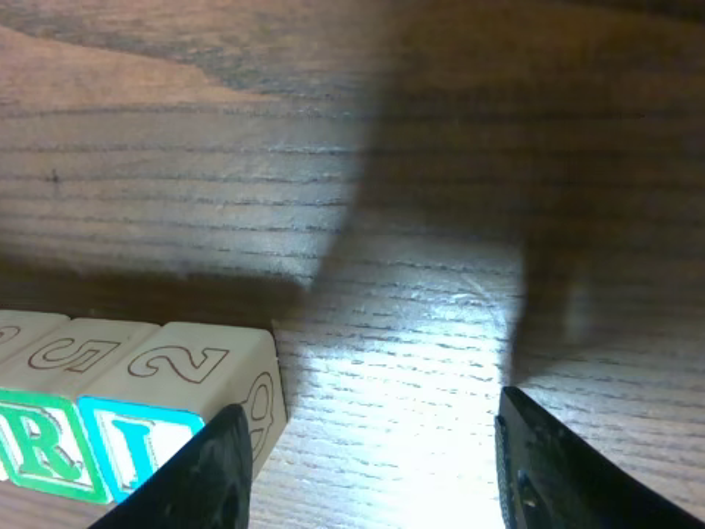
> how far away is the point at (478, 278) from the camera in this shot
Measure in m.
about 0.094 metres
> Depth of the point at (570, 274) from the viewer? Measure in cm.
about 8.9 centimetres
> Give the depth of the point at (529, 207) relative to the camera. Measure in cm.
about 8.7 centimetres
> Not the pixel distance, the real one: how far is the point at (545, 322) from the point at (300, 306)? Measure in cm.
about 5.2 centimetres
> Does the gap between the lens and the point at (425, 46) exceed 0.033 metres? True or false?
true
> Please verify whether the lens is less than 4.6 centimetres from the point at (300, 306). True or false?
false
